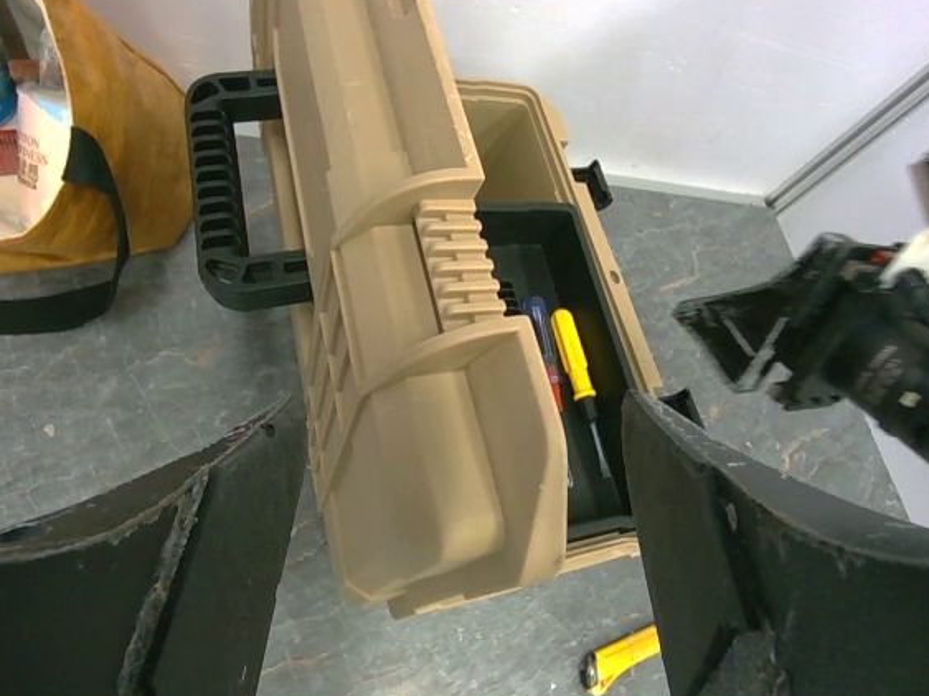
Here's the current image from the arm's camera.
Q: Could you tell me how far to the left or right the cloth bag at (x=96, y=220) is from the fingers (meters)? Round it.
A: Left 0.25 m.
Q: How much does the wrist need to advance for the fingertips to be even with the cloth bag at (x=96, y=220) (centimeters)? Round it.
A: 25 cm.
